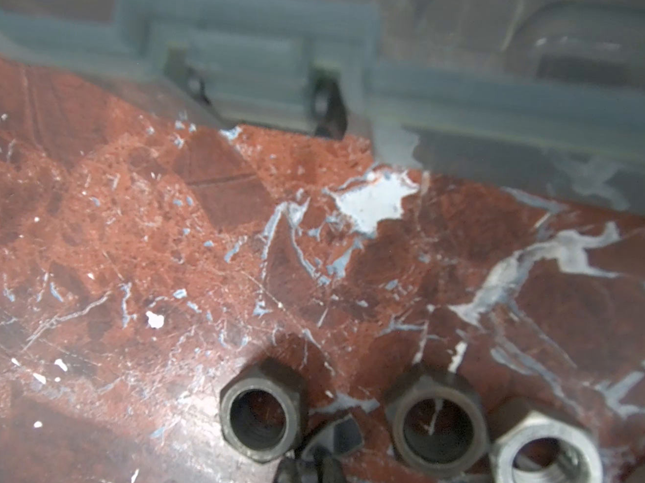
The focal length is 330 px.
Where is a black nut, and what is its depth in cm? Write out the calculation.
Position in the image: (263, 436)
Endpoints: (219, 410), (306, 410)
Apparent size = 306 - 219 = 87 px
True size: about 2.4 cm
Distance from the camera = focal length * true size / apparent size = 330 * 2.4 / 87 = 9.1 cm
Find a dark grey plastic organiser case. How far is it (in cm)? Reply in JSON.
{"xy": [417, 83], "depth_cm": 4.5}
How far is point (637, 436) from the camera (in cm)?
8.6
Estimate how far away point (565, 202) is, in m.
0.08
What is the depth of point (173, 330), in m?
0.11
